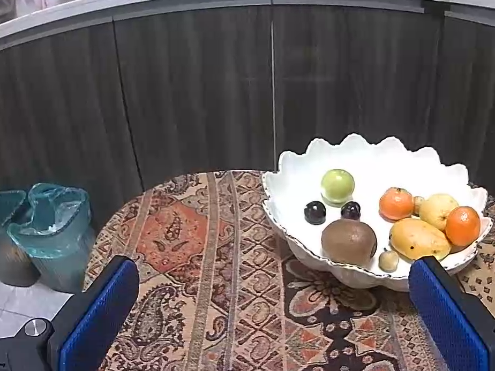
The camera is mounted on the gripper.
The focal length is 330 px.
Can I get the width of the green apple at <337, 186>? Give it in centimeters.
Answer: Probably around 4.5 cm.
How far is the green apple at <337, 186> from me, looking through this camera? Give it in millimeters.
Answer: Roughly 434 mm.
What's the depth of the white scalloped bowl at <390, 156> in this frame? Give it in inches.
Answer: Estimated at 19.2 in.
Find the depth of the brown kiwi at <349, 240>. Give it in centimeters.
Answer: Roughly 32.7 cm from the viewpoint.
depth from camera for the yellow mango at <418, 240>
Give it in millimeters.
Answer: It's 335 mm away.
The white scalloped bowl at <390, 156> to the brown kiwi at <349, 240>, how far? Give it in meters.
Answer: I get 0.210 m.
